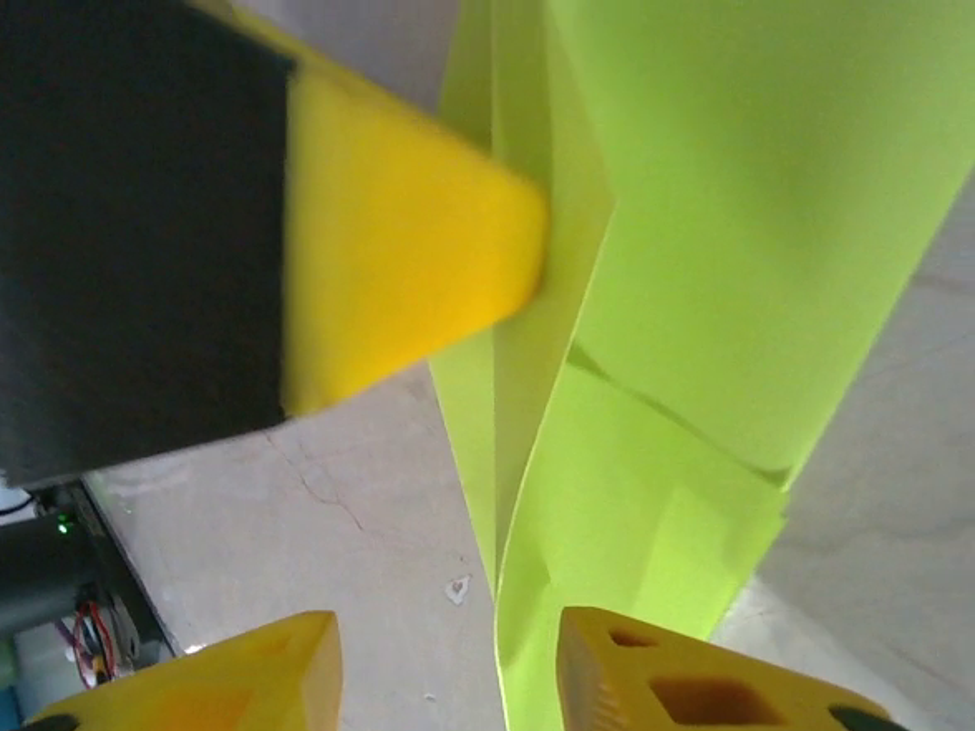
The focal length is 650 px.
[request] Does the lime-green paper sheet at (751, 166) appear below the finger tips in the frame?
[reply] No.
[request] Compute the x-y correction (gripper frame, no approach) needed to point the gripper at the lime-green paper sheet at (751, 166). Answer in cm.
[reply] You'd move 4.4 centimeters right and 6.2 centimeters up.
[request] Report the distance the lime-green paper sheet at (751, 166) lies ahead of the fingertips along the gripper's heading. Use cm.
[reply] 3.0 centimeters or so.
